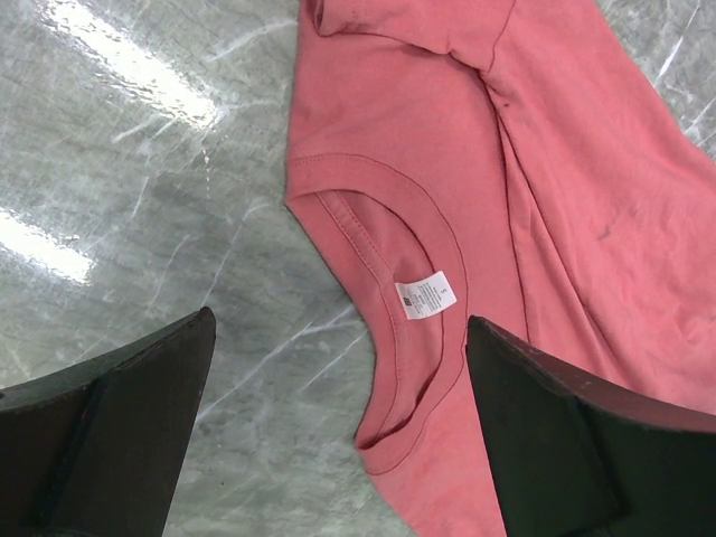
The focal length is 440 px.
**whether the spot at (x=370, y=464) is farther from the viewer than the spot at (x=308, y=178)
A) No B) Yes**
B) Yes

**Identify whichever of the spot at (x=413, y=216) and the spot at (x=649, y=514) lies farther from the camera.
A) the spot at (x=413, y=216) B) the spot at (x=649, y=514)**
A) the spot at (x=413, y=216)

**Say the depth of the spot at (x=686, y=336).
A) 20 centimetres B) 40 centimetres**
B) 40 centimetres

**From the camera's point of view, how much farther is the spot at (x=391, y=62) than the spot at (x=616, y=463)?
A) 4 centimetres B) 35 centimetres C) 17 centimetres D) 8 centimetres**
C) 17 centimetres

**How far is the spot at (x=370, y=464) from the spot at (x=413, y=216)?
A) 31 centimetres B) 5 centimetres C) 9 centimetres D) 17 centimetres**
D) 17 centimetres

